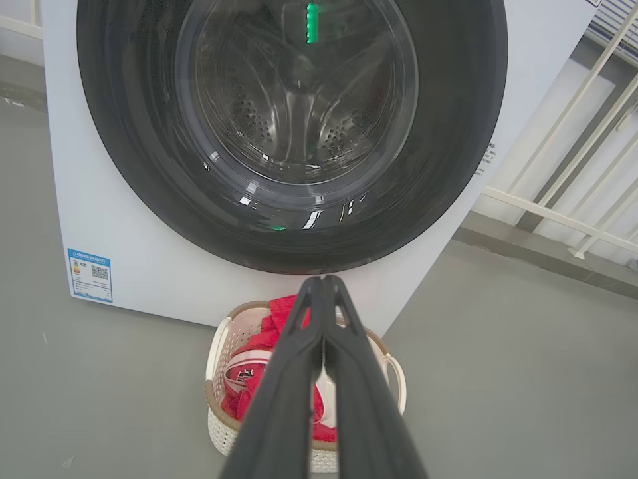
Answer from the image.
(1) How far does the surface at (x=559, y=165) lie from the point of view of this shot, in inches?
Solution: 63.5 in
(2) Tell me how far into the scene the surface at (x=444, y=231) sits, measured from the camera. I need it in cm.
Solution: 53.4 cm
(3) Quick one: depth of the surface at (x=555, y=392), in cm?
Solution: 85.4 cm
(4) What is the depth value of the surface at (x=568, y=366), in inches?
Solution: 38.5 in
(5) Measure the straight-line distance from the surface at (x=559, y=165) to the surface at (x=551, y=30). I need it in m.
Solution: 1.551 m
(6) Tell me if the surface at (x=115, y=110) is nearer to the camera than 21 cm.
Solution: no
